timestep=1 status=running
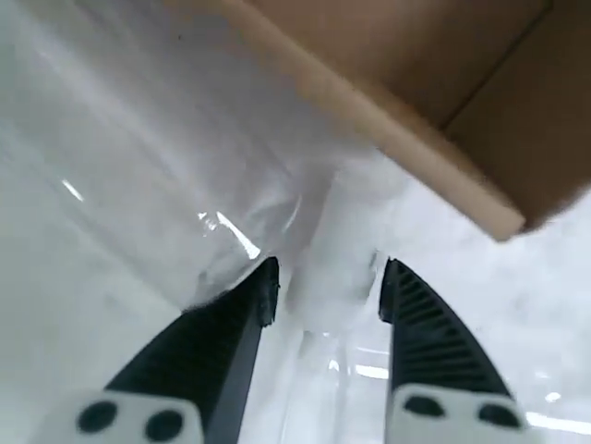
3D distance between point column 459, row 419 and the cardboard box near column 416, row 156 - 4.7 cm
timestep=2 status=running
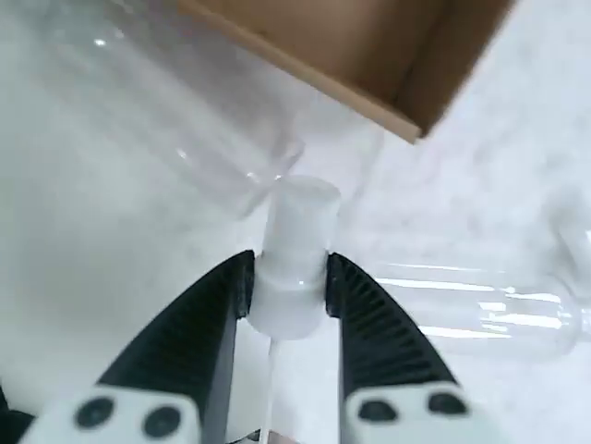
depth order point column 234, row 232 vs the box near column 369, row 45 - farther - point column 234, row 232
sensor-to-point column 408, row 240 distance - 19.7 cm
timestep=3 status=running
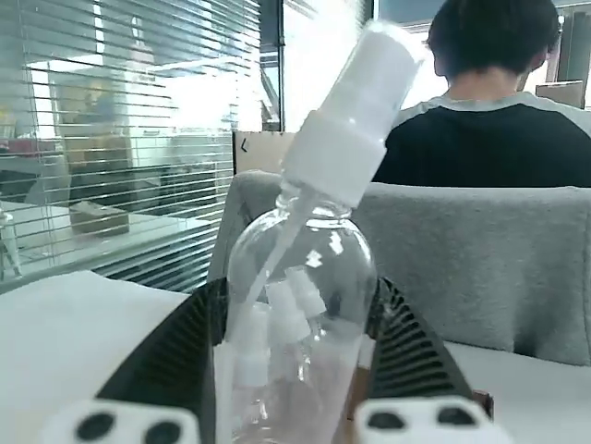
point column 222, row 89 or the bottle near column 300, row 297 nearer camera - the bottle near column 300, row 297
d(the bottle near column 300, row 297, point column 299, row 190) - 3.2 cm
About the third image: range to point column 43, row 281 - 66.5 cm
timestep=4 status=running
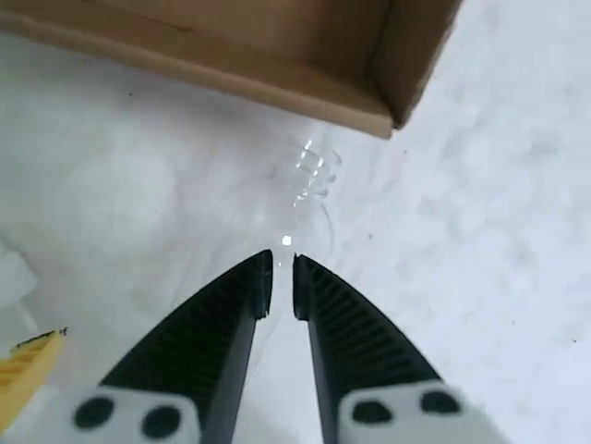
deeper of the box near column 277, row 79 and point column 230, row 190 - point column 230, row 190
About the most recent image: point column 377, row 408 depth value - 7.7 cm
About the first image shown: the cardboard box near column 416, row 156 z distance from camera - 6.9 cm
